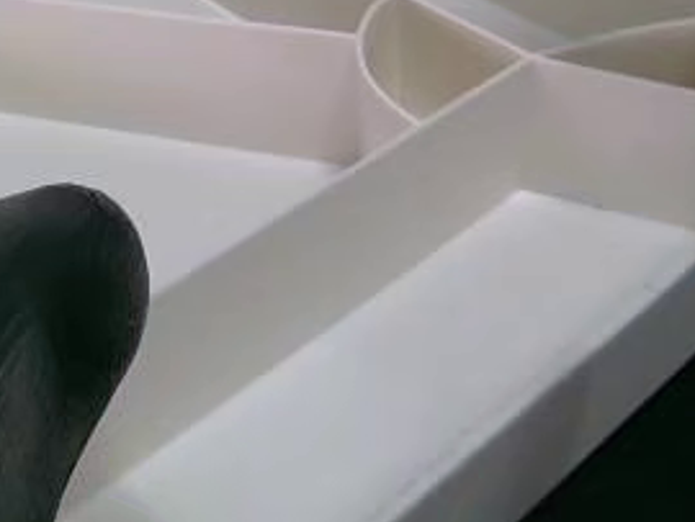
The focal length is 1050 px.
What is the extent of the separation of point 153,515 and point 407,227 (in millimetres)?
60

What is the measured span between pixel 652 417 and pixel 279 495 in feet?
0.200

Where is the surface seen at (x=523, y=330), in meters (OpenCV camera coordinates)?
(0.028, 0.011, 0.166)

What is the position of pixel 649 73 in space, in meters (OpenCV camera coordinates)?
(0.055, -0.034, 0.186)

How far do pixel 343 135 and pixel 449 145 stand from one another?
1.18 inches

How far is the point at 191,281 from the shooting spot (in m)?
0.148

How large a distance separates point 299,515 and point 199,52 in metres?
0.090

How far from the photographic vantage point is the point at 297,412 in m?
0.161

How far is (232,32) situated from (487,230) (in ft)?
0.193

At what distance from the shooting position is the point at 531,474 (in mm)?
140

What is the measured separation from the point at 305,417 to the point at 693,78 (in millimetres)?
92

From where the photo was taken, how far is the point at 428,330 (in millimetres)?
169

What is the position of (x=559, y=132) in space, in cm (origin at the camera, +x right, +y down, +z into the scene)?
(3.7, -2.3, 18.0)

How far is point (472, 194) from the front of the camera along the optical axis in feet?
0.593

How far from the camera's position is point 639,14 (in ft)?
0.677

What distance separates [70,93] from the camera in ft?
0.697

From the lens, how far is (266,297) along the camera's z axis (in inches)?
6.26

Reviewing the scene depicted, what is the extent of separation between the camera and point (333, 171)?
0.198 metres
